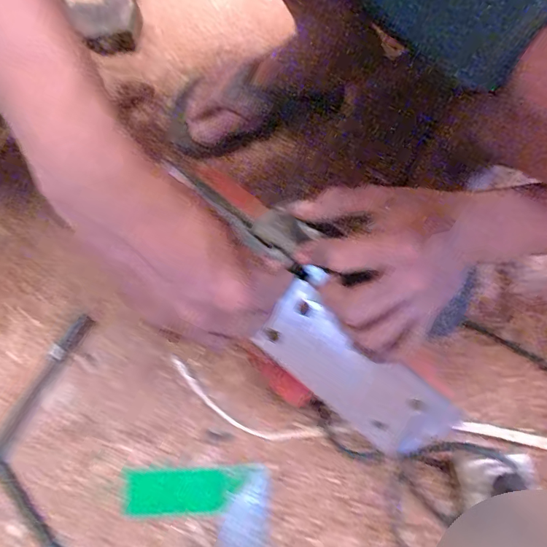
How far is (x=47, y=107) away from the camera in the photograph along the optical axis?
0.211 meters

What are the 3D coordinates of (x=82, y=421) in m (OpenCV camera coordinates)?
(-0.180, 0.139, 0.407)

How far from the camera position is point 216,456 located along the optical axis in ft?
1.351

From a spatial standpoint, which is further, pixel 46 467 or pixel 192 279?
pixel 46 467

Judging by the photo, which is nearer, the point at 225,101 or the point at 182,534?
the point at 182,534

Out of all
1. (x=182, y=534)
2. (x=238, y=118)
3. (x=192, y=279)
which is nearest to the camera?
(x=192, y=279)

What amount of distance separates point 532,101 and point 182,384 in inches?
15.25

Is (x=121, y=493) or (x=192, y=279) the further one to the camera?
(x=121, y=493)

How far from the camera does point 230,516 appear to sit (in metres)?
0.399

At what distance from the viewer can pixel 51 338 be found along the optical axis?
44.4 cm

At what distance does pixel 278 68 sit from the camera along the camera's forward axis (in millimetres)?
481

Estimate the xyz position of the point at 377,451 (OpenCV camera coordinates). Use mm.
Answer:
(95, 163, 396)

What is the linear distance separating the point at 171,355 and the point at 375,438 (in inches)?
8.29

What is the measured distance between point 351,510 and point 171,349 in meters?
0.228

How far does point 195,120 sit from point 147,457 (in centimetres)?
36.5

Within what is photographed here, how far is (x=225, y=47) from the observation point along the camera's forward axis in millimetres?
581

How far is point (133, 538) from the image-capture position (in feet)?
1.287

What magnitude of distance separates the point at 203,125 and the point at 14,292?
275 mm

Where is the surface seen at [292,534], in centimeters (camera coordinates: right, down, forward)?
(1.8, 24.1, 40.0)

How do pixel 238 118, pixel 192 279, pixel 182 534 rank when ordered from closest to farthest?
pixel 192 279
pixel 182 534
pixel 238 118

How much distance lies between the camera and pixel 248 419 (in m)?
0.420

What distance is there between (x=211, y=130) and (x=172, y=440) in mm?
335

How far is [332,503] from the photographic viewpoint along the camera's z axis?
0.407m
